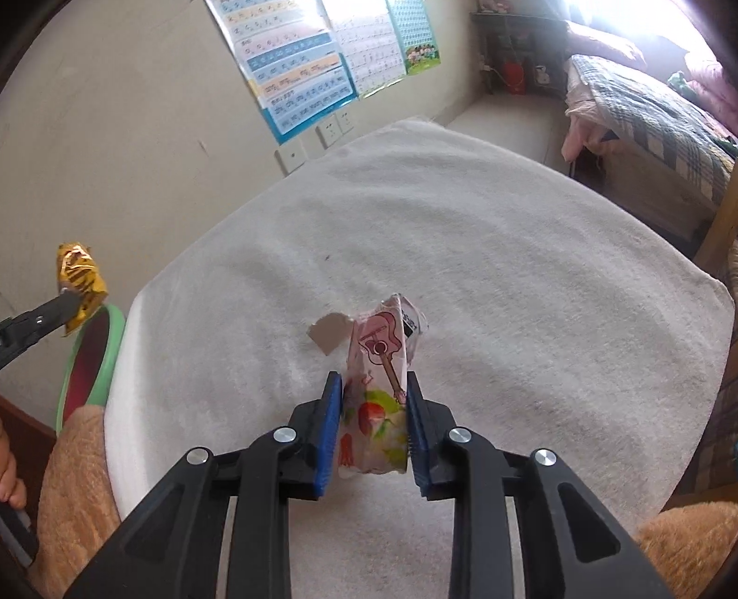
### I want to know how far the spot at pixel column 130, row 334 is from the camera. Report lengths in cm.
27.5 centimetres.

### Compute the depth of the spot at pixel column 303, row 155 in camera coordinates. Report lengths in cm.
78.9 centimetres.

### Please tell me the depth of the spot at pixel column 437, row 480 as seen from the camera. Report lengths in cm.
6.3 centimetres.

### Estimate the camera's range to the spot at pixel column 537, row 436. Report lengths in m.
0.124 metres.

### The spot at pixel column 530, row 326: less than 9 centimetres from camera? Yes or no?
No.

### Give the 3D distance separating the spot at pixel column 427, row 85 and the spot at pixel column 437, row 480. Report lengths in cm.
157.6 centimetres.

